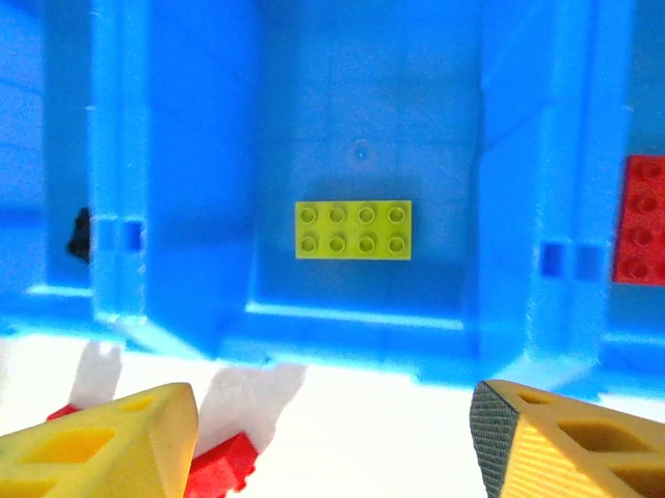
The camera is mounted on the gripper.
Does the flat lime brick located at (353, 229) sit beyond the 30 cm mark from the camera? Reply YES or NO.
NO
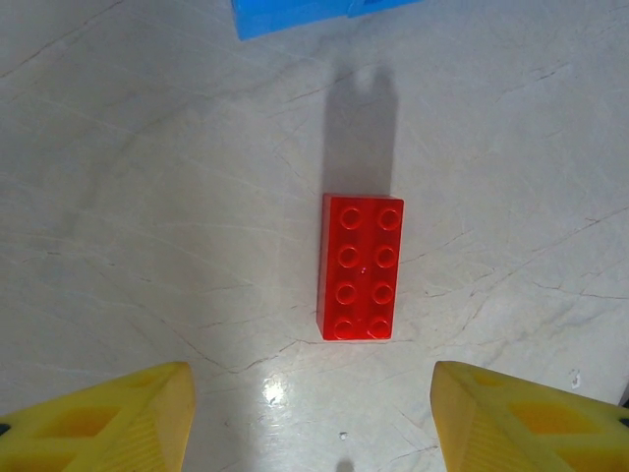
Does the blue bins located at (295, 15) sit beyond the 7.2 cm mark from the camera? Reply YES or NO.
YES
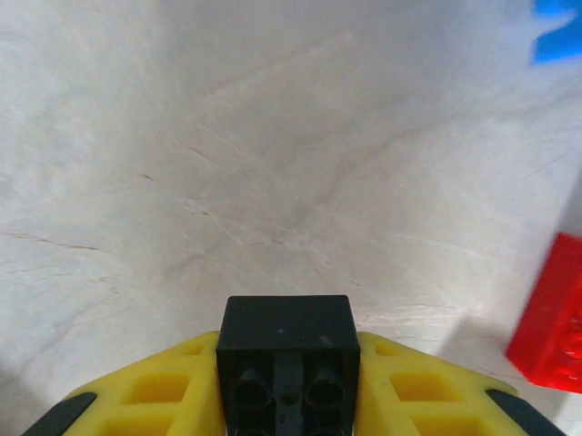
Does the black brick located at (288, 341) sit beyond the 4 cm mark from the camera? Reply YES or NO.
YES
